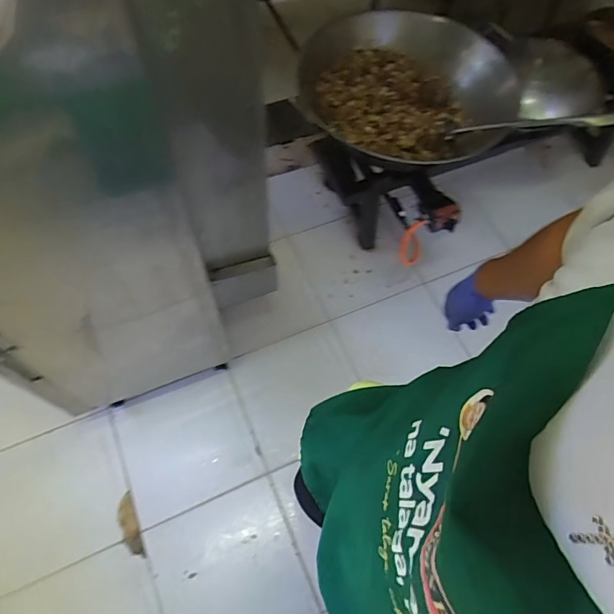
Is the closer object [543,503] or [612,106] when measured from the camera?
[543,503]

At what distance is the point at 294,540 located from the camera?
1.305 m

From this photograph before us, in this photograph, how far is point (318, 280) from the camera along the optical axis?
166.7 centimetres

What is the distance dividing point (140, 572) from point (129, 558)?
50 mm

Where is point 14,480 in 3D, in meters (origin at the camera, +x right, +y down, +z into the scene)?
(-0.868, 0.514, 1.354)

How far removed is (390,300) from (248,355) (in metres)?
0.546

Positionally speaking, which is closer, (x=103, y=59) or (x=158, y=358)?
(x=158, y=358)

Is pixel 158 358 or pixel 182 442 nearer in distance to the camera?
pixel 158 358

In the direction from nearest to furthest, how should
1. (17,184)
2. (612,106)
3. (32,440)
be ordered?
(32,440)
(612,106)
(17,184)

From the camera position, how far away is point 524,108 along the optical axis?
1.452 m

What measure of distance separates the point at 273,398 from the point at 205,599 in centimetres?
58.1

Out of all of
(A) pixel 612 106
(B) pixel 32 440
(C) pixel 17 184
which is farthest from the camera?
(C) pixel 17 184

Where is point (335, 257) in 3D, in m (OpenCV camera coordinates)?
(0.110, -0.189, 1.728)

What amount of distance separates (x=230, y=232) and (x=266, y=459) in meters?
0.786

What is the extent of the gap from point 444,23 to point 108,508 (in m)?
1.797

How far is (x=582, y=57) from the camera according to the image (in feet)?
5.002

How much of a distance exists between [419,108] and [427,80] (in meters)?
0.176

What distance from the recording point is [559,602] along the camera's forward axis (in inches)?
8.72

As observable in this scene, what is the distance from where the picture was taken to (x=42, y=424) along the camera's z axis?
1.407 meters

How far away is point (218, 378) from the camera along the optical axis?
4.928 ft

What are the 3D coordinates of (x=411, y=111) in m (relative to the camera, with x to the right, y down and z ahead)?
(0.317, -0.590, 1.368)

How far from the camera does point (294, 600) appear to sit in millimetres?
1251

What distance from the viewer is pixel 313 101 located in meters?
1.336
